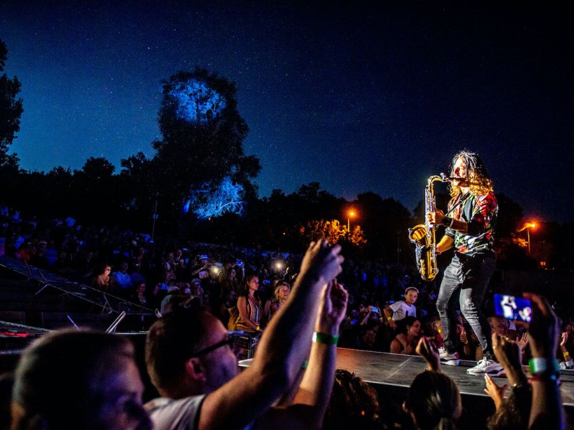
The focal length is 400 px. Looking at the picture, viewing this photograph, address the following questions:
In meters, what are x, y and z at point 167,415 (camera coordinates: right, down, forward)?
(-0.41, 0.68, 1.36)

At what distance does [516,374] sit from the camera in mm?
2068

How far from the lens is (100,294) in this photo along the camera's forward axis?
8738 mm

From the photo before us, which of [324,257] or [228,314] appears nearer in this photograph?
[324,257]

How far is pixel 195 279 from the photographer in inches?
459

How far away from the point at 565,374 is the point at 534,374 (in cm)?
345

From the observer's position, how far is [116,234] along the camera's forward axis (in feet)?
60.9

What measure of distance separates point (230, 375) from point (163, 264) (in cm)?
1107

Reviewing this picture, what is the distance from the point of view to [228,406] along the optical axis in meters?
1.22

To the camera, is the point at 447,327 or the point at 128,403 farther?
the point at 447,327

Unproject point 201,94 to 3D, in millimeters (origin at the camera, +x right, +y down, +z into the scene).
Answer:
(-6681, -9437, 31293)

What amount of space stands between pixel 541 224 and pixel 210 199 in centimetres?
4603

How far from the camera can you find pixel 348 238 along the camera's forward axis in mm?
44666

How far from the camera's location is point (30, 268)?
8.83 meters

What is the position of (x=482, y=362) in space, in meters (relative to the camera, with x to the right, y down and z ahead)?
(1.90, 1.44, 3.97)

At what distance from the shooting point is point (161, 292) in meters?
10.5

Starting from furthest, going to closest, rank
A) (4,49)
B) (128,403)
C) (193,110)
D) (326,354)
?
(193,110) > (4,49) > (326,354) > (128,403)

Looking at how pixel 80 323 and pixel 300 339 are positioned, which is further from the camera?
pixel 80 323

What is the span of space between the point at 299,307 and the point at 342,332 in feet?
29.7

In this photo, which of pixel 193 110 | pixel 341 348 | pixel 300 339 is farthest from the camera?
pixel 193 110

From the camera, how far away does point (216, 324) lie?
1.68m

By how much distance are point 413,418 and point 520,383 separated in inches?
22.2

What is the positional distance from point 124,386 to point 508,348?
191cm
